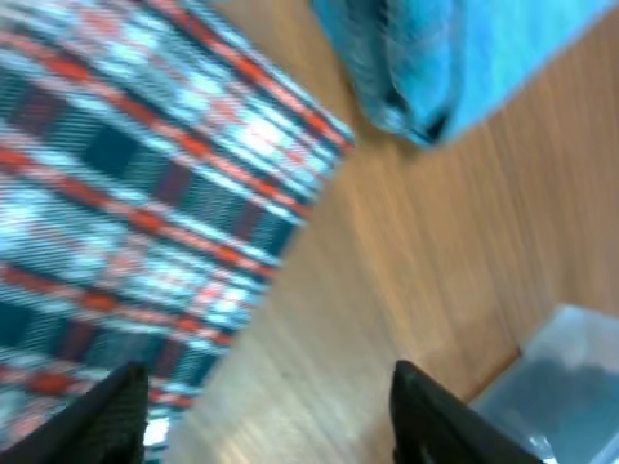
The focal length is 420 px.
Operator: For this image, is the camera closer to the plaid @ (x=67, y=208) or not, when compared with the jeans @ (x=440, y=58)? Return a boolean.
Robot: True
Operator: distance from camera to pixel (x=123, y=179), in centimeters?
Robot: 15.1 centimeters, roughly.
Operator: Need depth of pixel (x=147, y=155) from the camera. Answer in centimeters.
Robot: Looks like 15.3 centimeters.
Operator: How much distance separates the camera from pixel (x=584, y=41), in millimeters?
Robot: It's about 343 millimeters away.
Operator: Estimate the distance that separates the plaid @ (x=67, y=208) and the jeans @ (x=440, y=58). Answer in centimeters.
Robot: ~18.3 centimeters
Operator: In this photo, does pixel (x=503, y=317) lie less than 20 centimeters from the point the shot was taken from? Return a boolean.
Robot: False
